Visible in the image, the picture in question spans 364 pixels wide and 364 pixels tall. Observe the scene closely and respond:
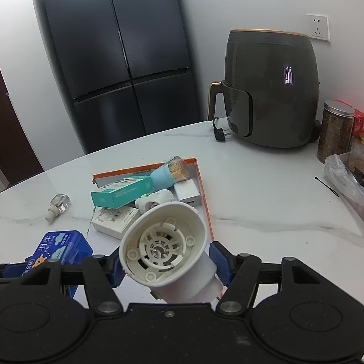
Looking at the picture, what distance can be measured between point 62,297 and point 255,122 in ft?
1.589

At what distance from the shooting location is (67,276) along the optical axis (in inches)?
3.11

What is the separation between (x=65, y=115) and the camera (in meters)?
1.134

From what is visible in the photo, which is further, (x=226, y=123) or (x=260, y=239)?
(x=226, y=123)

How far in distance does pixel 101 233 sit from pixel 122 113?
43.60 inches

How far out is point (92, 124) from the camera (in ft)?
4.134

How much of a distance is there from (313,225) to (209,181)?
226 mm

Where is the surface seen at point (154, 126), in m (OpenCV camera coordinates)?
(-0.184, -0.389, 1.412)

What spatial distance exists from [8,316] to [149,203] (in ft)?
0.968

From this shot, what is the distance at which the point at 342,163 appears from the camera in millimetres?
319

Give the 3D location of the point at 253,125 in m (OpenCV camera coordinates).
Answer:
(0.168, -0.134, 0.461)

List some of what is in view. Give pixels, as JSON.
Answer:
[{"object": "orange-rimmed box", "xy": [206, 196]}]

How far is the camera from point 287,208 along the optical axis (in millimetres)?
342

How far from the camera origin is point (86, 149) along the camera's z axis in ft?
4.396

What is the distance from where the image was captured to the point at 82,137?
1.292m

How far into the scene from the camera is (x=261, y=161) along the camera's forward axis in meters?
0.464

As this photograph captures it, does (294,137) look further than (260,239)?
Yes

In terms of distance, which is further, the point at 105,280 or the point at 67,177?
the point at 67,177
